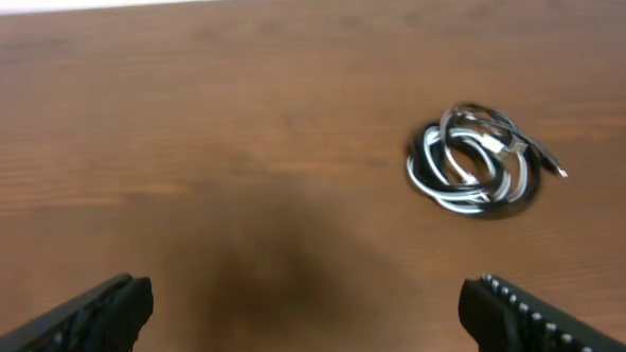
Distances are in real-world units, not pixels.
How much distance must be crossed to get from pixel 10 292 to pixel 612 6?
818 millimetres

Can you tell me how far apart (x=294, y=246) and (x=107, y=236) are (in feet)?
0.51

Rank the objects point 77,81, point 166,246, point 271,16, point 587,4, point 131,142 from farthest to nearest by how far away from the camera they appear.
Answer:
1. point 587,4
2. point 271,16
3. point 77,81
4. point 131,142
5. point 166,246

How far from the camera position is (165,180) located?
1.026 ft

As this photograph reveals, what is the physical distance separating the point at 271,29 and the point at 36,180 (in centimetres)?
32.2

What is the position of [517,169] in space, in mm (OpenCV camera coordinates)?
(197, -7, 333)

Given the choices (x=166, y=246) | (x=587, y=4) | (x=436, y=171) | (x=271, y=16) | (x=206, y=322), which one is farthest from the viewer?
(x=587, y=4)

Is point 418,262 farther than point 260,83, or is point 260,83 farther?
point 260,83

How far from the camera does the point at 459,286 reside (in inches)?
10.46

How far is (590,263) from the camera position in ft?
0.92

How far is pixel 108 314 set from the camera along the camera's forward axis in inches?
3.19

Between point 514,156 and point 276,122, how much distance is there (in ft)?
0.79

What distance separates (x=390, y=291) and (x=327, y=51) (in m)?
0.30

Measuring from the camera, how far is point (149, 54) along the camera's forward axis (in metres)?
0.42

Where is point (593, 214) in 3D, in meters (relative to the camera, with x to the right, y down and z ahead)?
(0.251, 0.035, 0.310)

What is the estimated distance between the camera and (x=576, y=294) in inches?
10.48

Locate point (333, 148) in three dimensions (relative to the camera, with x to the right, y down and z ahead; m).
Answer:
(0.020, -0.027, 0.342)

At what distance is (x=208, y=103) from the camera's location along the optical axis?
0.37m

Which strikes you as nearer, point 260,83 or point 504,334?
point 504,334

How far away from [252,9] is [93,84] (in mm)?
237

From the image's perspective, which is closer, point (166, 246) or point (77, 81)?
point (166, 246)

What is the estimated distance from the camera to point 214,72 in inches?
15.95

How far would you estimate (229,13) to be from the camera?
481mm
